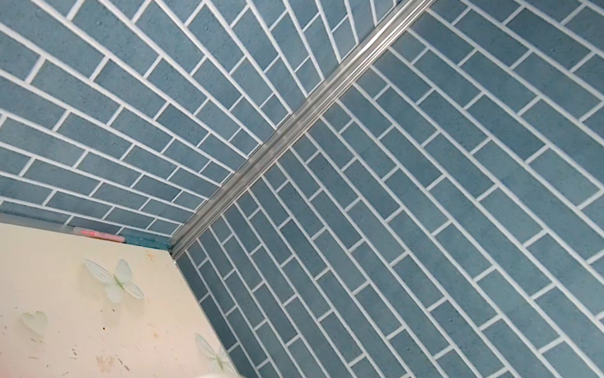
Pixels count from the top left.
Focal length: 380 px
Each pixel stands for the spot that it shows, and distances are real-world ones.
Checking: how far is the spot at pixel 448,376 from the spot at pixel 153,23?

66.3 centimeters

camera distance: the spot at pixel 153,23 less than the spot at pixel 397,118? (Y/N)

Y

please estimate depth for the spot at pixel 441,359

66.5 centimeters

